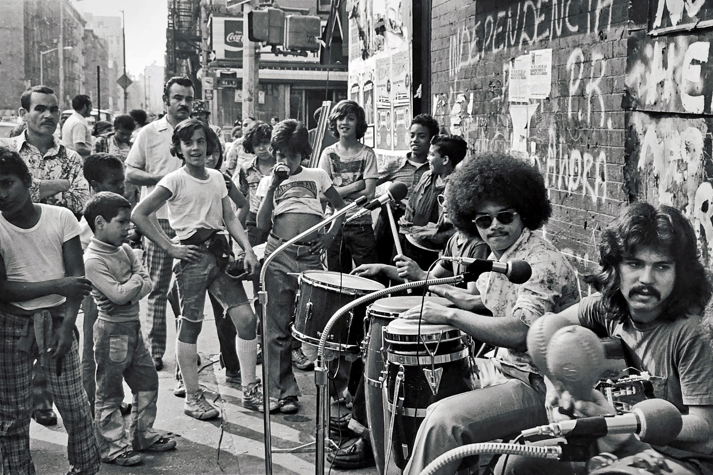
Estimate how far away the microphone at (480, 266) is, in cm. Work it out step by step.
Edges: (440, 259), (528, 263)
Actual size across the view ≈ 31.8 cm
Apparent size = √((528 - 440)² + (263 - 259)²) = 88 px
Focal length ≈ 770 px
Distance = focal length × actual size / apparent size = 770 × 31.8 / 88 = 278.2 cm
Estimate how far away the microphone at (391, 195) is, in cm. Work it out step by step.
Edges: (346, 222), (400, 181)
Actual size across the view ≈ 33.8 cm
Apparent size = √((400 - 346)² + (222 - 181)²) = 68 px
Distance = focal length × actual size / apparent size = 770 × 33.8 / 68 = 382.7 cm
